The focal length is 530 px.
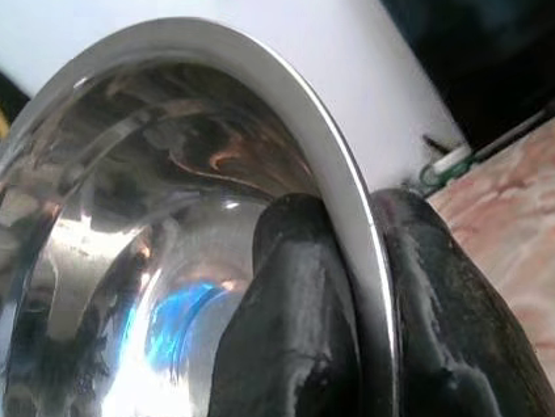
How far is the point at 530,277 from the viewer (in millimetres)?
421

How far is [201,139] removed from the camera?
0.445ft

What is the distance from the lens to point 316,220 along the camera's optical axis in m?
0.074

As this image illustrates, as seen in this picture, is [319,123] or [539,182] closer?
[319,123]

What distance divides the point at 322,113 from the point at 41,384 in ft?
0.413

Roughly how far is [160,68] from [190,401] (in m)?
0.086

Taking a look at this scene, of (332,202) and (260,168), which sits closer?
(332,202)

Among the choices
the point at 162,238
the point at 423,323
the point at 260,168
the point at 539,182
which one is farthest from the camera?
the point at 539,182

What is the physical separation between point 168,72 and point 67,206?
0.060 meters

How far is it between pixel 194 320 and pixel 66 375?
4.3 centimetres

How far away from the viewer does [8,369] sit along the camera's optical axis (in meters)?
0.156

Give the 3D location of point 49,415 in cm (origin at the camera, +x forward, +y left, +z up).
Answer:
(15.3, 6.5, -5.9)

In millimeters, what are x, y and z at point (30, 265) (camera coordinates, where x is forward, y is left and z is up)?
(159, 71, -17)

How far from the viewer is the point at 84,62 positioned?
0.132 m

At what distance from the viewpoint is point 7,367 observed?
0.512 ft

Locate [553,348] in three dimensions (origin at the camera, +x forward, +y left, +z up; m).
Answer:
(0.329, -0.180, -0.091)

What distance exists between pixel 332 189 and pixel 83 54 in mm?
88

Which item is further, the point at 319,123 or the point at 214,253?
the point at 214,253

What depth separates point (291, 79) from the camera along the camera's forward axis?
3.24 inches

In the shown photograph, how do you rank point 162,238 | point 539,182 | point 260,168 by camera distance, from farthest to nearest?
point 539,182 → point 162,238 → point 260,168

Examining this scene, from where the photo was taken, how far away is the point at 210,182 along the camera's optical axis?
0.145 m

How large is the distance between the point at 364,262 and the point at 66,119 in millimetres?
104

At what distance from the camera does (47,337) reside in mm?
159
